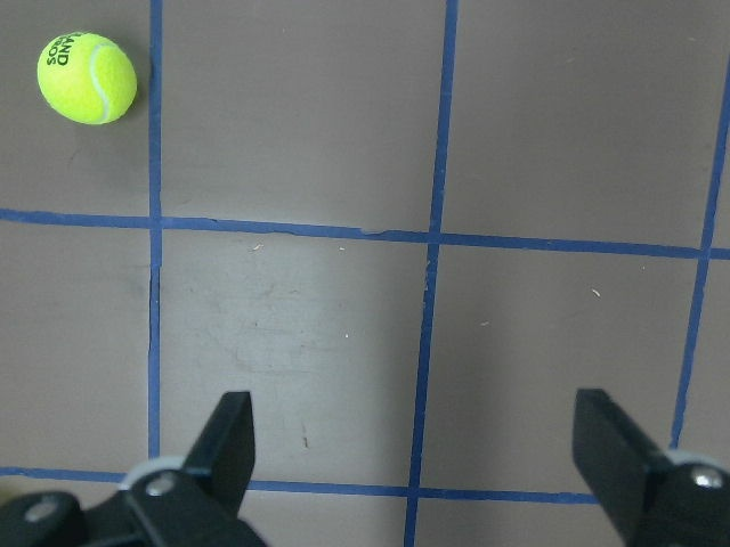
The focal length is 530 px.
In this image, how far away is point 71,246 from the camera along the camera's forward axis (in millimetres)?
454

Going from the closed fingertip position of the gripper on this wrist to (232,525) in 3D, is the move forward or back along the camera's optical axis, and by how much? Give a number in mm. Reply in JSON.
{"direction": "back", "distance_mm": 79}

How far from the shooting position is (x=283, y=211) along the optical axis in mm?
453

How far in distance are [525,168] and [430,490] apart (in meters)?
0.30

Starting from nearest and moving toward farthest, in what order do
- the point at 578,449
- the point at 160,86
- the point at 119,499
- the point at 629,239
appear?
the point at 119,499 < the point at 578,449 < the point at 160,86 < the point at 629,239

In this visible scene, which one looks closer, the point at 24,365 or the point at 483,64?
the point at 483,64

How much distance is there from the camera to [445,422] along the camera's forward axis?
485mm

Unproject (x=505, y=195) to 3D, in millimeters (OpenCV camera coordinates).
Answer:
(112, -65, 456)

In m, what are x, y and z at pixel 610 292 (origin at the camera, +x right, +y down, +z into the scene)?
(0.209, 0.018, 0.471)

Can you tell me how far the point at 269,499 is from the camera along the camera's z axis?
0.49 meters

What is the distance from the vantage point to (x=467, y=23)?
0.43 meters

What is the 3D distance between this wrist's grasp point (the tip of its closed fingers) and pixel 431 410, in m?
0.34

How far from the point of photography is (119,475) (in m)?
0.48

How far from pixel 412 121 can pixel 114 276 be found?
0.940 ft

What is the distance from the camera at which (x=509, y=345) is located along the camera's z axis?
47.6 cm

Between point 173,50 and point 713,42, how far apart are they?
446 mm

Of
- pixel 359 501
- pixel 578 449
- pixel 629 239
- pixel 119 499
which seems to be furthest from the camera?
pixel 359 501

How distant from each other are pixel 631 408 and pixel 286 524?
0.34m

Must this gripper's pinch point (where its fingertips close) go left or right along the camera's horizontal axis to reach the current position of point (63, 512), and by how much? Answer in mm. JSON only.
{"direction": "left", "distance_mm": 65}

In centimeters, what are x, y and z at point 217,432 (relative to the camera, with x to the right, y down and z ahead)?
(-3.5, 3.6, 12.0)

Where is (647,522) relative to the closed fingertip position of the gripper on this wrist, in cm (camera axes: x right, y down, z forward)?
(3.0, -0.1, -7.9)

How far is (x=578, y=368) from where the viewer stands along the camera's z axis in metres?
0.48

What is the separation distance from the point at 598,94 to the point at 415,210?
7.09 inches

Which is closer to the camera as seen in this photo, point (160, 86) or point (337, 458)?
point (160, 86)

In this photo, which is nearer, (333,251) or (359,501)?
(333,251)

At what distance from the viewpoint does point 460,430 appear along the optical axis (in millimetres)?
487

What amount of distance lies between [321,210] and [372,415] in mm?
190
